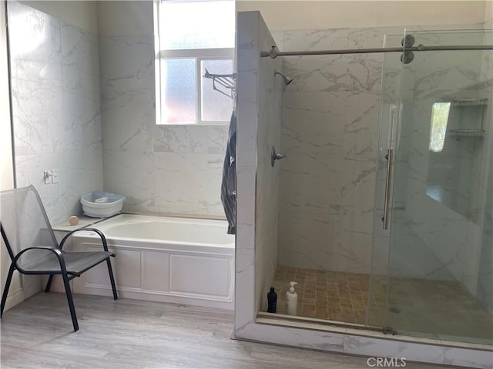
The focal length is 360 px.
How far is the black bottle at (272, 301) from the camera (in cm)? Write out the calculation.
Edges: (272, 286), (272, 313)
True span ~ 18.5 cm
Span in pixels = 313 - 286 = 27 px
Distance = focal length * true span / span in pixels = 360 * 18.5 / 27 = 246.7 cm
